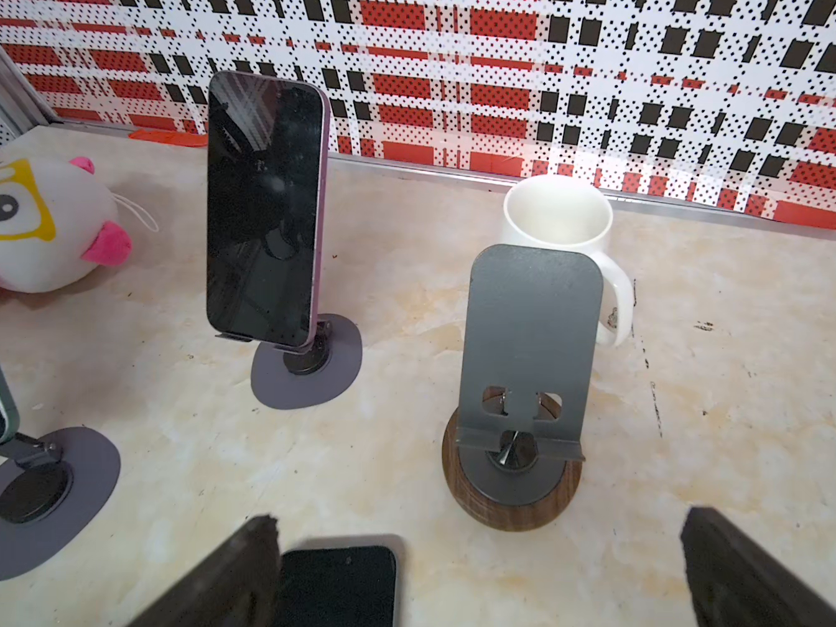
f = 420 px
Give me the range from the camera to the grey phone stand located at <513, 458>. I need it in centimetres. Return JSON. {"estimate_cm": 27.0}
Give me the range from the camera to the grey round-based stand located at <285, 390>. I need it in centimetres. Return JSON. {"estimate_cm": 30.9}
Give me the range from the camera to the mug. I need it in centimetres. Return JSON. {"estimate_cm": 34.6}
